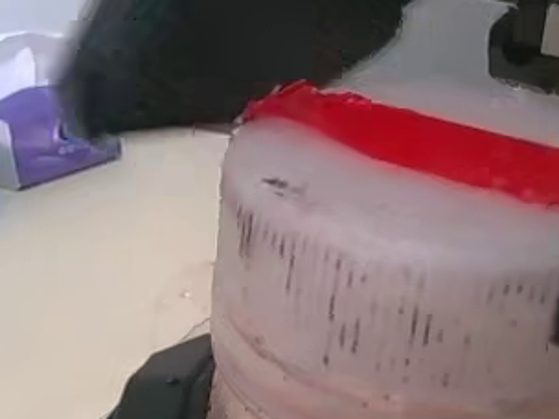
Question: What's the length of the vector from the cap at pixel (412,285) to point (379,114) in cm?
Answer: 2.2

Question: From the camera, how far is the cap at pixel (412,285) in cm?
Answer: 5.4

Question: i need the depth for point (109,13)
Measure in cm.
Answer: 6.7

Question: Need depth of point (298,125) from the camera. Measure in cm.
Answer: 7.1

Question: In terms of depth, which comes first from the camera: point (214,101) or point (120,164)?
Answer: point (214,101)

